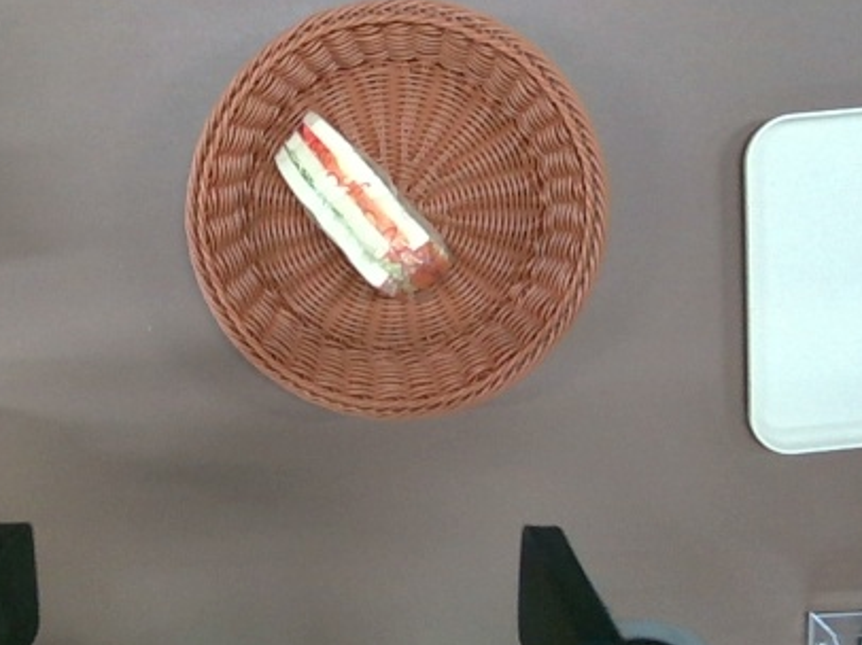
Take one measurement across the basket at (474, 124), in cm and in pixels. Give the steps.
Real size ≈ 29.1 cm
Edges: (187, 207), (606, 207)
Size in pixels = 606 − 187 = 419 px
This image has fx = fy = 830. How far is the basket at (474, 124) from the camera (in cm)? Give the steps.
Depth = focal length × real size / size in pixels = 830 × 29.1 / 419 = 57.6 cm
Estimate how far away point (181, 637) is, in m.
0.69
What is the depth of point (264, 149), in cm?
60.9
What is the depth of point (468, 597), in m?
0.68
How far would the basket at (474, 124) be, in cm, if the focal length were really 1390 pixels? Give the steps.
Depth = focal length × real size / size in pixels = 1390 × 29.1 / 419 = 96.5 cm
